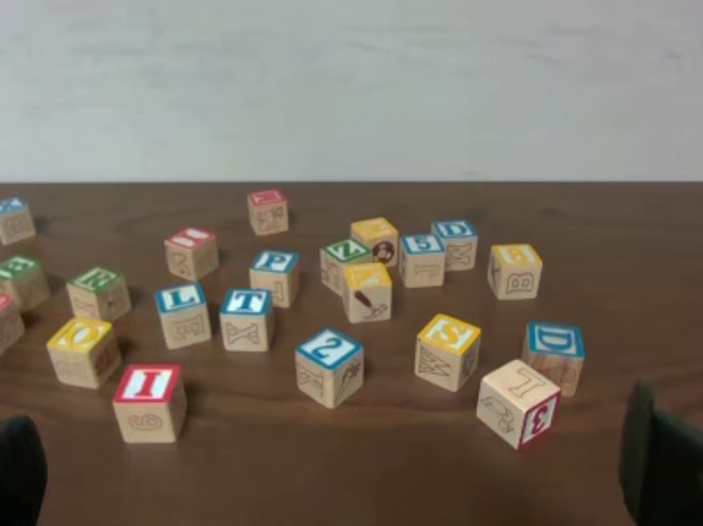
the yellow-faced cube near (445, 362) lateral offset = 6.9cm to the right
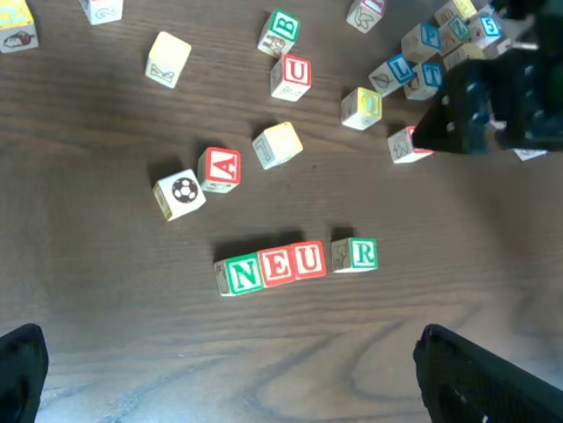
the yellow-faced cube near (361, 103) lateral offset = 13.5cm to the right
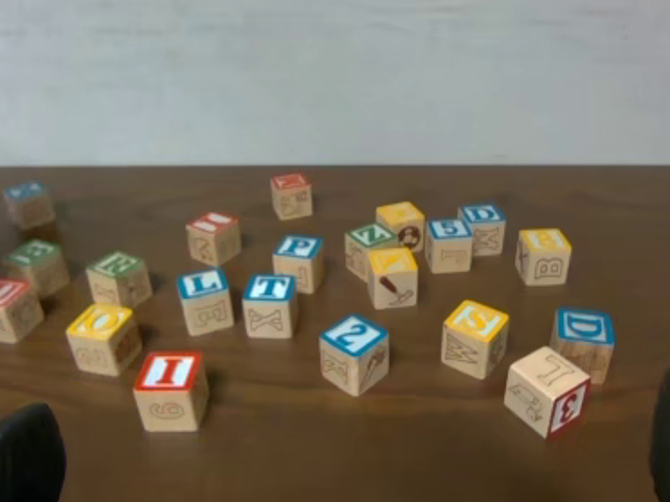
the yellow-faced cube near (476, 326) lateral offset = 7.1cm to the right
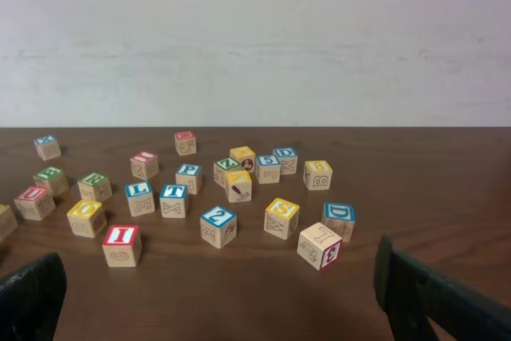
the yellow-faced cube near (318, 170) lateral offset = 13.6cm to the right
